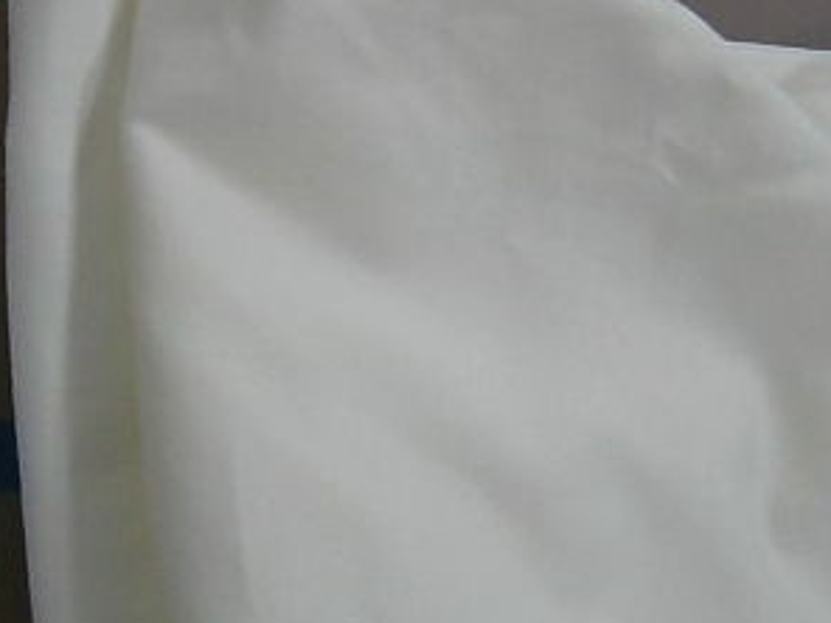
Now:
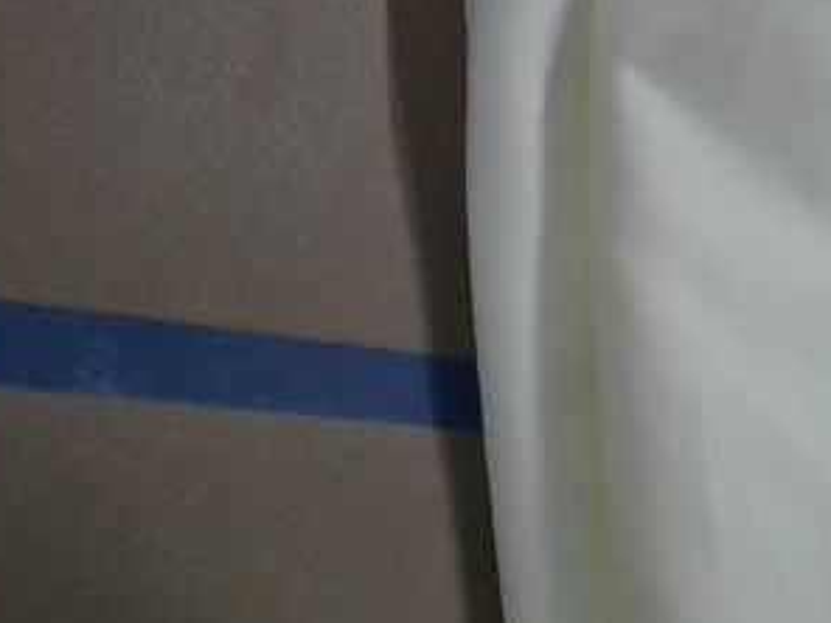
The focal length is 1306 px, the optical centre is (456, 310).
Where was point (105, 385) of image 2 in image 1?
out of view
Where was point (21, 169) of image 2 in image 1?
out of view
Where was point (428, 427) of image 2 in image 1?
out of view
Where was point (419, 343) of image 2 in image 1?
out of view
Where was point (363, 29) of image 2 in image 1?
out of view
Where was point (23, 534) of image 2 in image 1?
out of view
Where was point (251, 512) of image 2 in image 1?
out of view
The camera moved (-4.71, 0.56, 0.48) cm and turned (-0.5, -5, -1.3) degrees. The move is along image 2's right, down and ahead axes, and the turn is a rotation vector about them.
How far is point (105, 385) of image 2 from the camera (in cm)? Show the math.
Match in image 1: out of view, so can't triangulate
Depth ≈ 15.2 cm
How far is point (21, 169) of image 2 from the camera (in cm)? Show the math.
Match in image 1: out of view, so can't triangulate
Depth ≈ 15.2 cm
